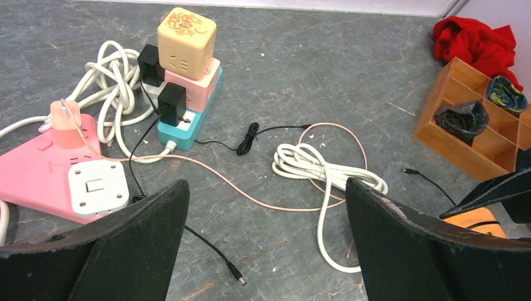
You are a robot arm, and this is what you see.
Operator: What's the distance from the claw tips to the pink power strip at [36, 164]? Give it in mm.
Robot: 311
